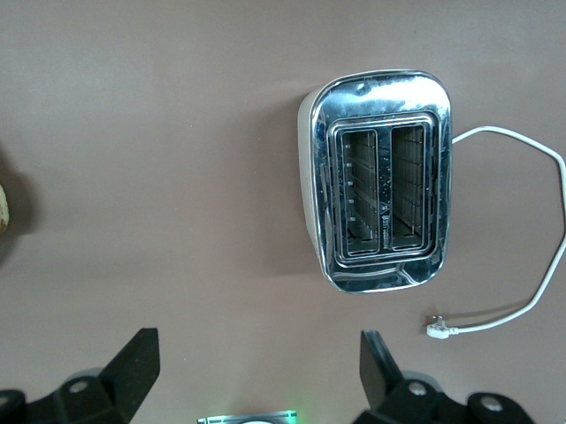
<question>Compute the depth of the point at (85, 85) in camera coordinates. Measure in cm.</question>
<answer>The depth is 48.8 centimetres.</answer>
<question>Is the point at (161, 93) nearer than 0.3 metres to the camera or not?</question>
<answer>no</answer>
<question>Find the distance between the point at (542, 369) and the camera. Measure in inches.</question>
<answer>26.7 inches, roughly.</answer>
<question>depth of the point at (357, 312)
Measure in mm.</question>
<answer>Depth: 618 millimetres.</answer>
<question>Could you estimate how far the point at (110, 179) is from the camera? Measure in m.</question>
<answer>0.527 metres from the camera.</answer>
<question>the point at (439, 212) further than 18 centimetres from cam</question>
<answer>yes</answer>
